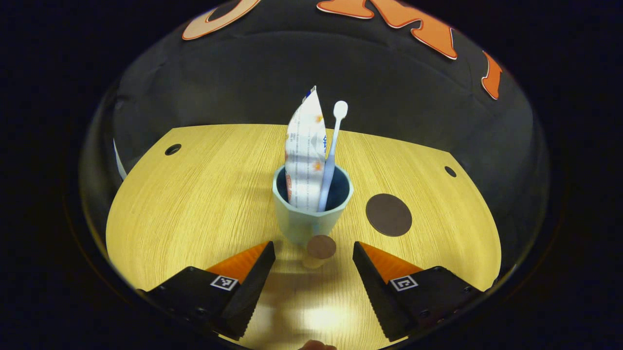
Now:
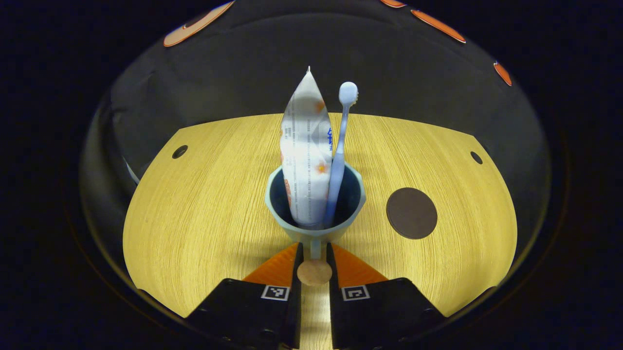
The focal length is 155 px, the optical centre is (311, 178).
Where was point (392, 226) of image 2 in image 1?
[371, 225]
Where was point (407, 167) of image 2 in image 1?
[384, 177]
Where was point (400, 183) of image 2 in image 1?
[377, 190]
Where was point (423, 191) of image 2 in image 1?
[398, 197]
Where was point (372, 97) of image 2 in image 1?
[357, 116]
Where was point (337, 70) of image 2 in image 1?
[330, 89]
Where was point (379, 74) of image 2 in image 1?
[366, 95]
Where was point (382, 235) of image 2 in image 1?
[363, 232]
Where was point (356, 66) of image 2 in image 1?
[347, 87]
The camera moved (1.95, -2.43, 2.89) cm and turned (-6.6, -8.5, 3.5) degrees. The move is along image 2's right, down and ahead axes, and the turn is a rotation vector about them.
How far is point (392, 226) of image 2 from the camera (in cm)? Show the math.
Match in image 1: (371, 225)
Lens distortion: too large to triangulate
Depth ≈ 18.2 cm
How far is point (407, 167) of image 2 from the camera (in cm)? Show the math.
Match in image 1: (384, 177)
Lens distortion: too large to triangulate
Depth ≈ 24.8 cm
